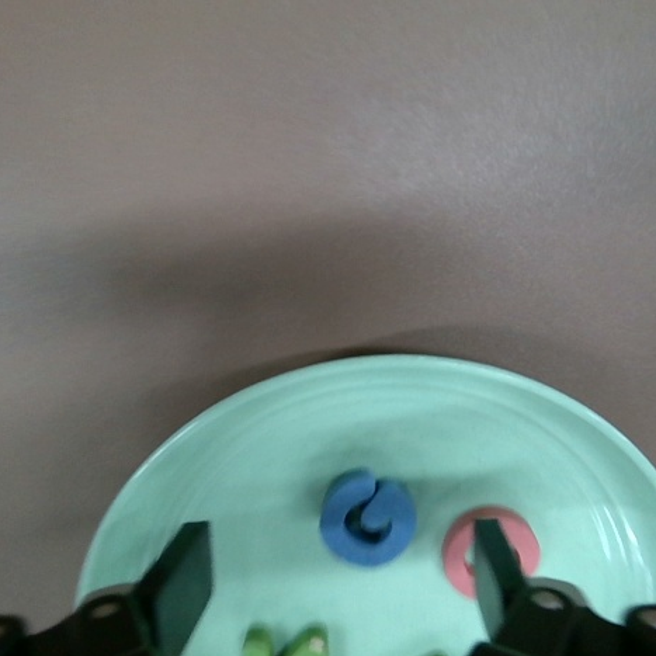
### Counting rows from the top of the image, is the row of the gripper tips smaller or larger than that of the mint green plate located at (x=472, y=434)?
Larger.

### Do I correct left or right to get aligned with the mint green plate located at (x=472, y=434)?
Right.

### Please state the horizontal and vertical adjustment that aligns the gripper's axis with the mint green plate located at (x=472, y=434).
4.3 centimeters to the right and 2.6 centimeters up.

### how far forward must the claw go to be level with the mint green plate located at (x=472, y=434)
Roughly 1.8 centimeters.

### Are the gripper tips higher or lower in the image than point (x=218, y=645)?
Higher.

